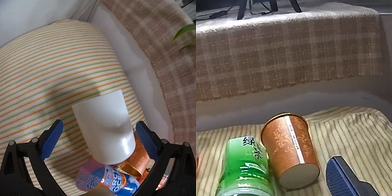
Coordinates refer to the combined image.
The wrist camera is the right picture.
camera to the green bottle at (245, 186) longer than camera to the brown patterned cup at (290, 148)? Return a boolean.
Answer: false
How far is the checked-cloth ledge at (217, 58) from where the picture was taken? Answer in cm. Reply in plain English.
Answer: The range from the camera to the checked-cloth ledge at (217, 58) is 38.0 centimeters.
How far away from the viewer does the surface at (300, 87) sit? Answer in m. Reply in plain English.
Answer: Relative to the camera, the surface at (300, 87) sits at a depth of 0.441 meters.
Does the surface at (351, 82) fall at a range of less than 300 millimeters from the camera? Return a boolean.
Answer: false
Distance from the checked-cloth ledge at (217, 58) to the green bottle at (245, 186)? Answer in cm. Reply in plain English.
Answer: The distance from the green bottle at (245, 186) to the checked-cloth ledge at (217, 58) is 24.7 centimeters.
